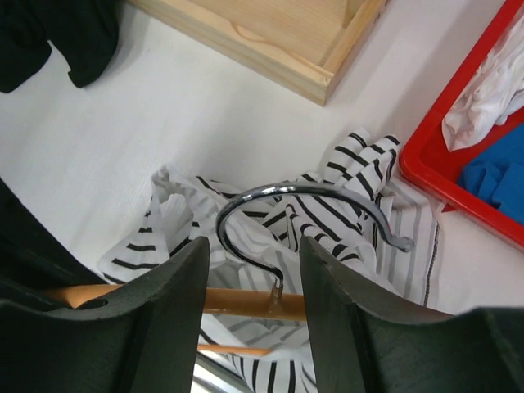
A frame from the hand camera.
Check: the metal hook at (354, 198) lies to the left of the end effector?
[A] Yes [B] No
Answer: B
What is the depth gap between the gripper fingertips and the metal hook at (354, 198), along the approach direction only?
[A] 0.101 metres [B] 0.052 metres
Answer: A
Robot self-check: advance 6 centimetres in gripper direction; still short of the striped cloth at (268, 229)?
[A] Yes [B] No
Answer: A
